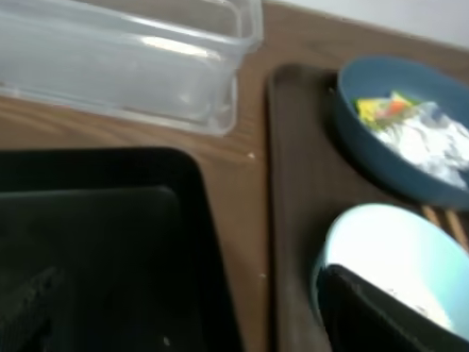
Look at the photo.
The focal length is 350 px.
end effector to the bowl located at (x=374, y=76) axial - 324 millimetres.
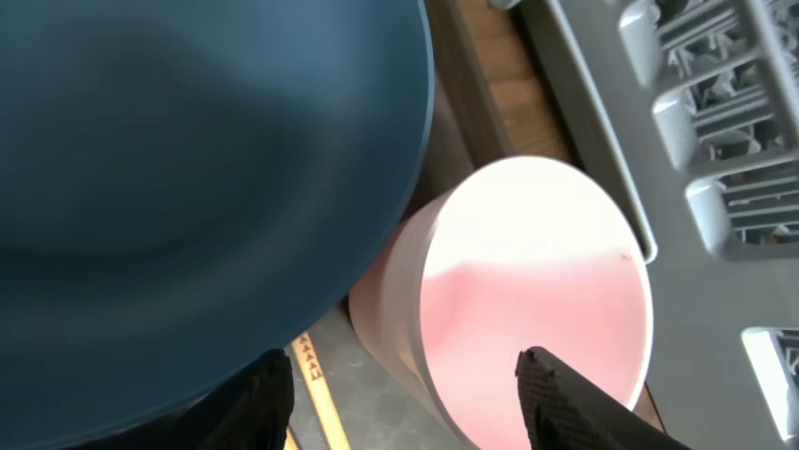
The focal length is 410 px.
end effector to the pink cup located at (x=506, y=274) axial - 55 millimetres.
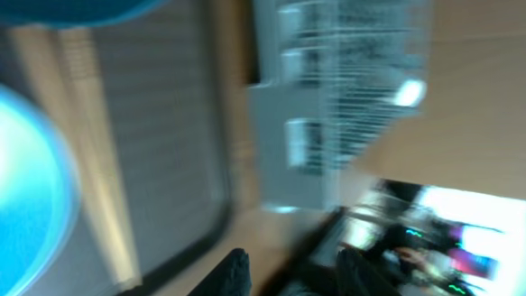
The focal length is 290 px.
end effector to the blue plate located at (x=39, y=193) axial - 60 millimetres.
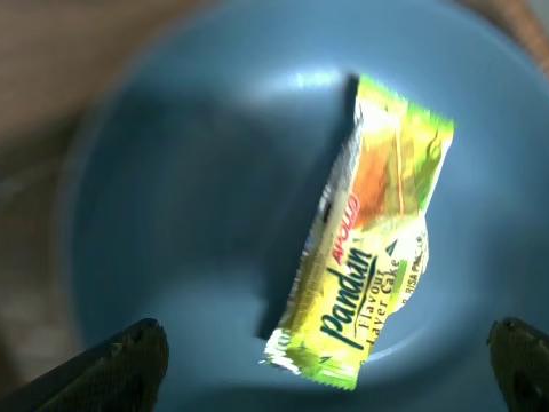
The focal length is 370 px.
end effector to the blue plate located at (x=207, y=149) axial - 87 millimetres.
